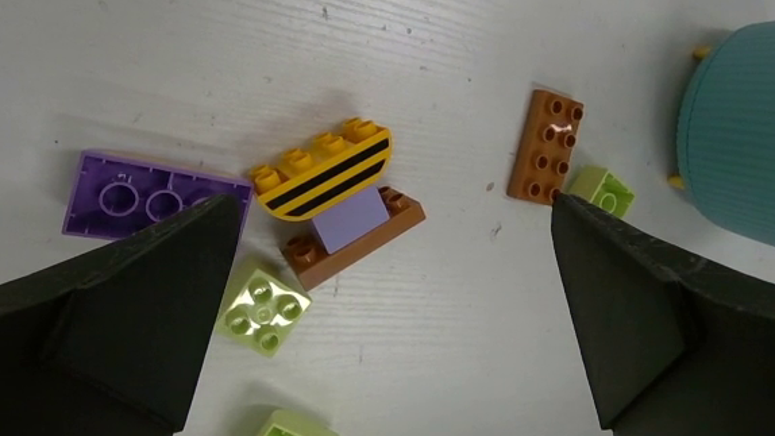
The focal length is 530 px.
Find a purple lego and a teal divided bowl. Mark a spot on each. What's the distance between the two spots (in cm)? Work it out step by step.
Purple lego: pixel (361, 213), depth ≈ 23.1 cm
Teal divided bowl: pixel (760, 107), depth ≈ 28.5 cm
Gap in the image plane ≈ 21.8 cm
Depth gap = 28.5 − 23.1 = 5.4 cm
Total distance = √(gap in the image plane² + depth gap²) = √(21.8² + 5.4²) = 22.5 cm
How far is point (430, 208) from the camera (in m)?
0.283
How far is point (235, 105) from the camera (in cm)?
23.2
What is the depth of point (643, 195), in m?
0.356
